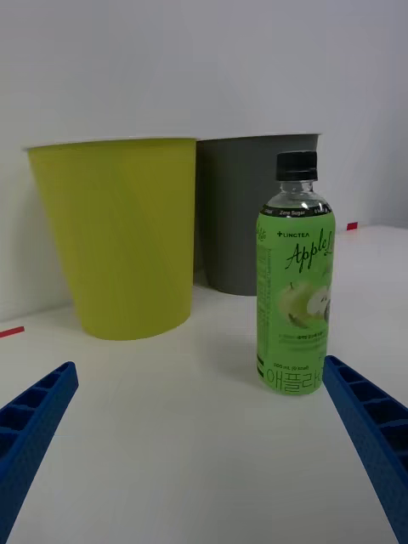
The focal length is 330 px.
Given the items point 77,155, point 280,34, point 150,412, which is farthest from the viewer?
point 280,34

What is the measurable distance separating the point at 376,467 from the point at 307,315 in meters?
0.172

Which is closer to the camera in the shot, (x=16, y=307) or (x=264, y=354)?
(x=264, y=354)

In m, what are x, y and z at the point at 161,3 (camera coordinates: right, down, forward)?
(-0.061, -0.395, 0.483)

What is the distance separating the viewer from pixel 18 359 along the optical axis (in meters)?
0.385

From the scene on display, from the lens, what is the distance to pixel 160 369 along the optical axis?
350 millimetres

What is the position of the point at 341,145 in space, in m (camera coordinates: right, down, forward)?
(0.316, -0.292, 0.756)

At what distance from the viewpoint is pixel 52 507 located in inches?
8.49

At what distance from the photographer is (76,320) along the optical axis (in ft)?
1.548

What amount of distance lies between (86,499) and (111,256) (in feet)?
0.748

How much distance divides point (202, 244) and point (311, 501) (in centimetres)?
39.9

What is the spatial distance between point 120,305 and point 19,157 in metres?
0.244

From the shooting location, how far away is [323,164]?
0.747 metres

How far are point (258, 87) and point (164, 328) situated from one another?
0.472 metres

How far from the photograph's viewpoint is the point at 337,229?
33.23 inches

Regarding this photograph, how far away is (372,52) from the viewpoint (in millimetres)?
723

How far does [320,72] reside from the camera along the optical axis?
2.189 ft

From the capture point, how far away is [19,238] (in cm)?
46.3

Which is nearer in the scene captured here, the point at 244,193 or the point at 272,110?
the point at 244,193

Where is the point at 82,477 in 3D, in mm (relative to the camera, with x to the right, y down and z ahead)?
(-86, 145, 235)

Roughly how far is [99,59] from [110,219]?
0.265 metres

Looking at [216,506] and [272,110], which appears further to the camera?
[272,110]

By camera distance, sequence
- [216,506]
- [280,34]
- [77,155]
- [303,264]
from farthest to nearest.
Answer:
[280,34] > [77,155] > [303,264] > [216,506]
